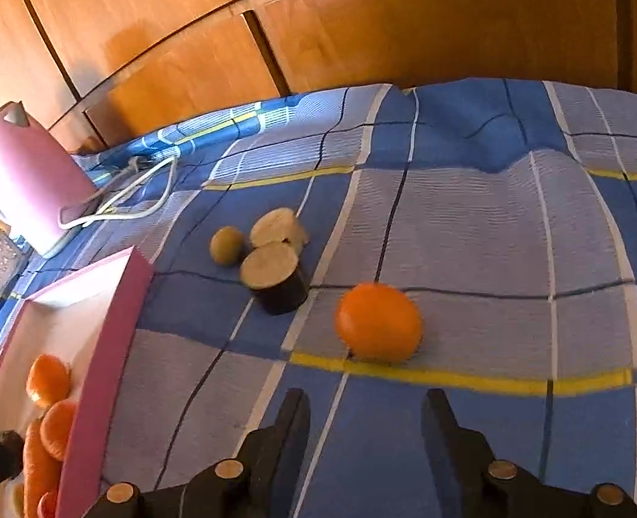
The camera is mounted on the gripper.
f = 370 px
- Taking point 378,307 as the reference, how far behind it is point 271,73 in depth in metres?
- 0.258 meters.
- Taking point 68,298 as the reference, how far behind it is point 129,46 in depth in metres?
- 0.111 meters.
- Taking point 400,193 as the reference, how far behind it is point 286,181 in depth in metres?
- 0.064 meters.
